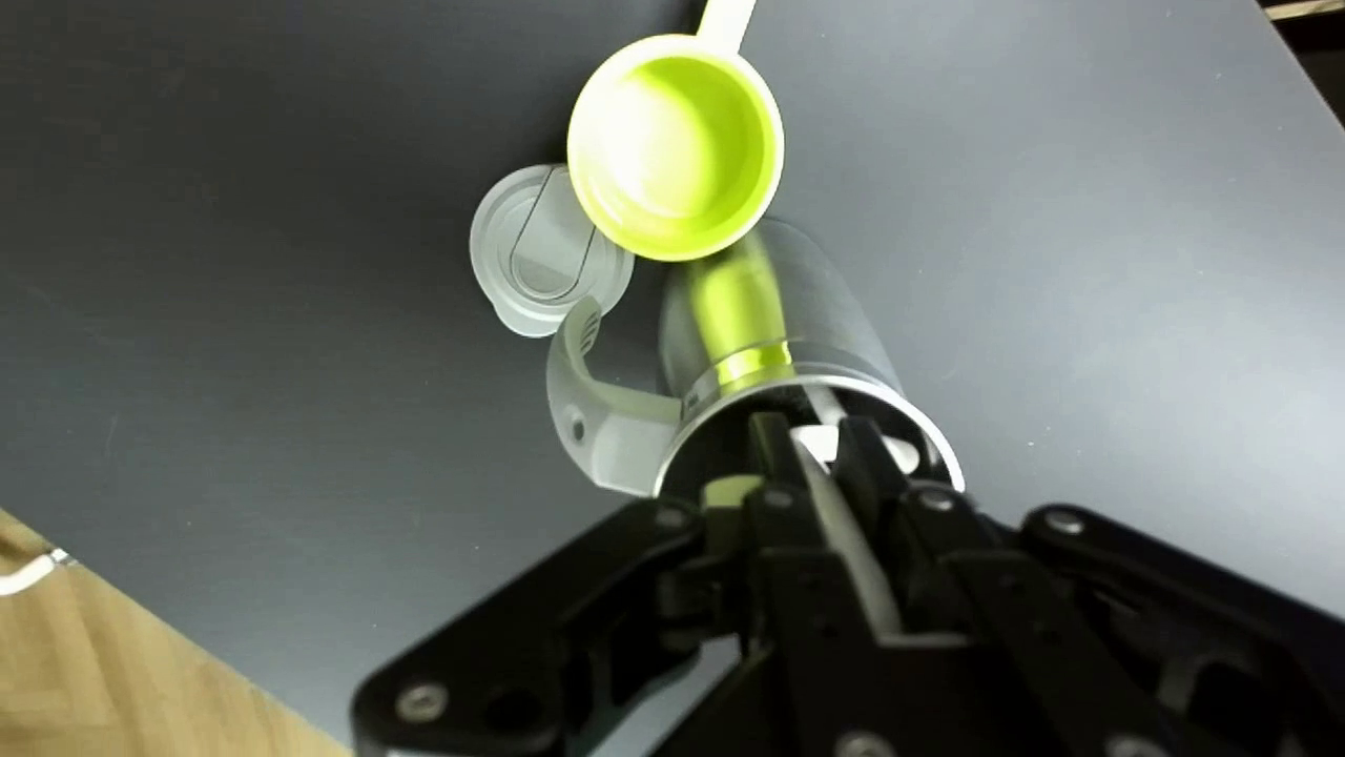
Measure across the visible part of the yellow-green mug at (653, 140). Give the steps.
Physical span ≈ 8.5 cm
Edge pixels: (568, 160), (778, 112)
Apparent span = √((778 - 568)² + (160 - 112)²) = 215 px
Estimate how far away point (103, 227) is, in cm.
41.4
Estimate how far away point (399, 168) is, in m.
0.398
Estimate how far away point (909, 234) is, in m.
0.406
